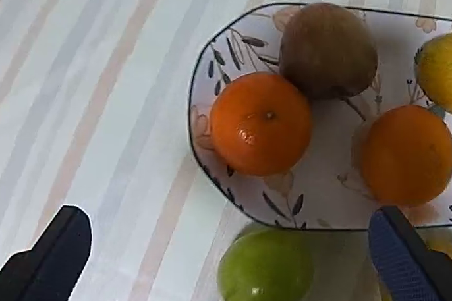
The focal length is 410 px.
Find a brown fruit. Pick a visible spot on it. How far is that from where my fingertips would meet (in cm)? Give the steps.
Where the fingertips would meet: at (227, 204), depth ≈ 13.1 cm
Brown fruit: at (329, 56), depth ≈ 23.0 cm
Ahead = object depth - fingertip depth = 23.0 - 13.1 = 9.9 cm
Right of the fingertips ≈ 5.9 cm
Down from the fingertips ≈ -5.9 cm
Total distance = sqrt(ahead^2 + right^2 + down^2) = sqrt(9.9^2 + 5.9^2 + (-5.9)^2) = 12.9 cm
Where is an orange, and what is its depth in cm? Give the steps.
Pixel: (259, 118)
Opposite edges: (260, 73), (260, 176)
Apparent size = 176 - 73 = 103 px
Real size ≈ 6.0 cm
Distance from the camera = focal length * real size / apparent size = 410 * 6.0 / 103 = 23.9 cm
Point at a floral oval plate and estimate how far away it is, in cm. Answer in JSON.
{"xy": [321, 193], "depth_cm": 25.8}
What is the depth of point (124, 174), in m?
0.273
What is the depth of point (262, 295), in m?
0.203
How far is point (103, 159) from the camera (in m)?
0.276
